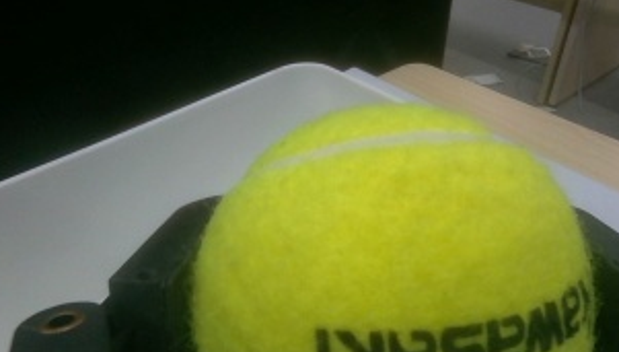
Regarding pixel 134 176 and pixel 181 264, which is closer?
pixel 181 264

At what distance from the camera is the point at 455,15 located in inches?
92.50

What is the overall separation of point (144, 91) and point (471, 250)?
44.97 inches

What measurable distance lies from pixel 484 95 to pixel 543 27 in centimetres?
203.4

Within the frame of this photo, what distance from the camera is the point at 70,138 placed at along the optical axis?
1.056 metres

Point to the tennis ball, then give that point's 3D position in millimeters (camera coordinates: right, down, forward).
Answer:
(393, 276), at (9, 11, 48)

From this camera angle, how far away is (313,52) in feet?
4.437

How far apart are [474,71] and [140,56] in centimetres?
137.3

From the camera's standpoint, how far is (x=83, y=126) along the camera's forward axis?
1.056 metres

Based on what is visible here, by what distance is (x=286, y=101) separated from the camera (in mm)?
276

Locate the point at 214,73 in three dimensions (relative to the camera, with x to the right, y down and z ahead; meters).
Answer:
(-0.243, -0.266, 1.188)

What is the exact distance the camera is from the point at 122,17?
0.986m

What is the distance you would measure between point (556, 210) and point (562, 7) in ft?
5.535

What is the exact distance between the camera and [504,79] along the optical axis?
1.787 m

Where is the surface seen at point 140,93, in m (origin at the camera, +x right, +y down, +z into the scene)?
(-0.397, -0.194, 1.093)

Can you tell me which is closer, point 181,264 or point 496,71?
point 181,264

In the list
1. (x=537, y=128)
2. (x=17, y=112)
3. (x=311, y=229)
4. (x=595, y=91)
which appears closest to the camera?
(x=311, y=229)

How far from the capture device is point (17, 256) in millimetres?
211
